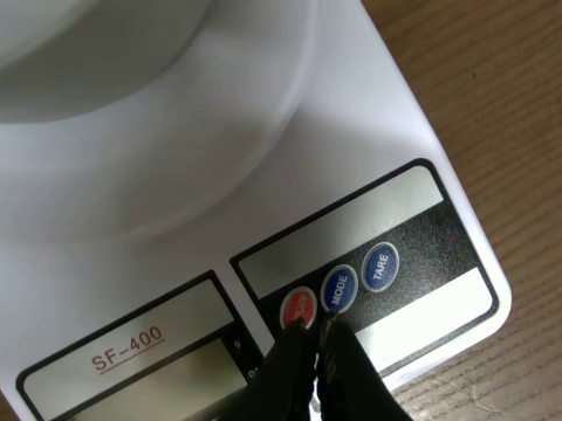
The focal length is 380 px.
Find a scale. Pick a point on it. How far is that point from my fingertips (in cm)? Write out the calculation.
Where the fingertips would meet: at (316, 345), depth ≈ 9.5 cm
Scale: at (125, 323), depth ≈ 11.3 cm
Ahead = object depth − fingertip depth = 11.3 − 9.5 = 1.8 cm
Right of the fingertips ≈ -5.7 cm
Down from the fingertips ≈ 0.0 cm
Total distance = √(ahead² + right² + down²) = √(1.8² + (-5.7)² + 0.0²) = 6.0 cm
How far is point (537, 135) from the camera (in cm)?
13.8
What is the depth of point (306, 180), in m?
0.111
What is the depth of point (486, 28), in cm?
14.0
